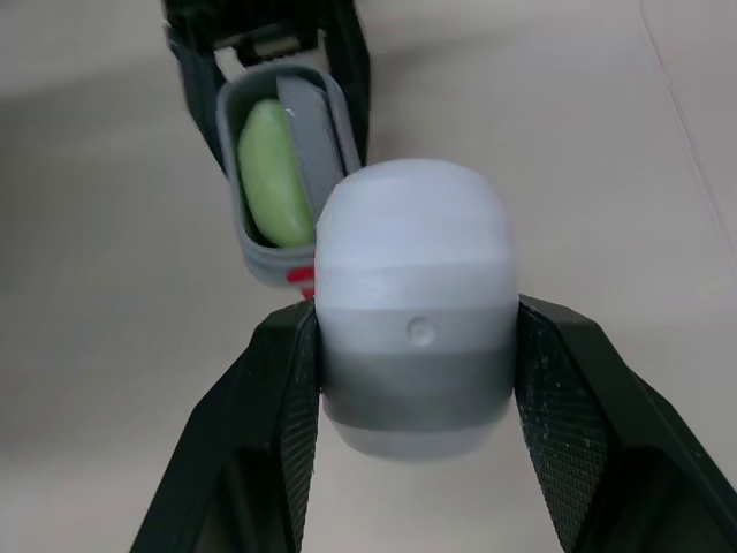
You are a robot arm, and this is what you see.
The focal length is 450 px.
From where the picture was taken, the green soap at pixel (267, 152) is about 0.124 metres away.
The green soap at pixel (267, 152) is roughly 0.017 metres across.
